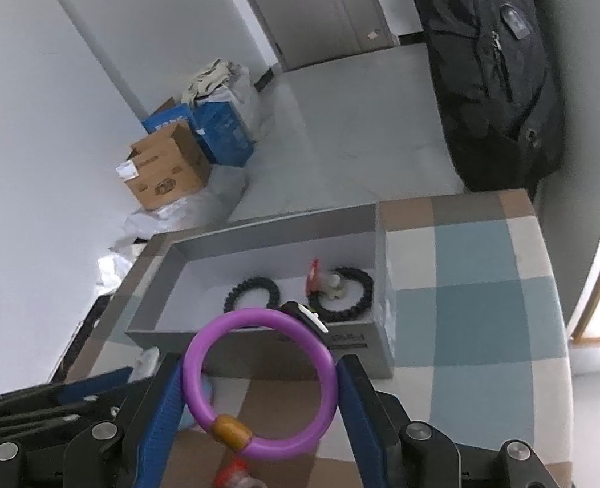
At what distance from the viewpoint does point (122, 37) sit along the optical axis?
1195 mm

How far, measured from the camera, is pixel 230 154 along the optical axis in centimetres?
138.9

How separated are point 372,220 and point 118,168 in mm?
1113

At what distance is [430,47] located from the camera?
36.2cm

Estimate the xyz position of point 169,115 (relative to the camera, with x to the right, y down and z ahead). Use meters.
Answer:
(-0.495, -0.511, 1.244)

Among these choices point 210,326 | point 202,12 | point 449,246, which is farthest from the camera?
point 202,12

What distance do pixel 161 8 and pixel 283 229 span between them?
177.6 centimetres

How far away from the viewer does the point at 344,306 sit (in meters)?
0.252

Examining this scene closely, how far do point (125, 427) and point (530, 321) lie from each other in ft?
0.733

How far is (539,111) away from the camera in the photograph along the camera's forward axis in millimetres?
315

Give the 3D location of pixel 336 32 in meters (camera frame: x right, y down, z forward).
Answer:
(0.280, -1.451, 2.094)

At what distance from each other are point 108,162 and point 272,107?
1075 millimetres

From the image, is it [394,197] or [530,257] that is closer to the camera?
[530,257]

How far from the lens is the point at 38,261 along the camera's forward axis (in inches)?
34.31

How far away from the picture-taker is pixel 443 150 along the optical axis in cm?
105.5

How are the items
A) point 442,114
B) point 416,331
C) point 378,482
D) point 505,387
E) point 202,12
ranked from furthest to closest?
1. point 202,12
2. point 442,114
3. point 416,331
4. point 505,387
5. point 378,482

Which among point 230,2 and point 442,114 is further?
point 230,2

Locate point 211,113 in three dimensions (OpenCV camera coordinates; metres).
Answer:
(-0.340, -0.528, 1.310)

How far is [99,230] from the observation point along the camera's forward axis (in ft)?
3.574

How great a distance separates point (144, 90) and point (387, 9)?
1.618 meters

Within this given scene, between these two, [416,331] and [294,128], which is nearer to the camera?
[416,331]

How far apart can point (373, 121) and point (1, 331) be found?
1520mm

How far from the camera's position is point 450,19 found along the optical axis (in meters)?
0.299
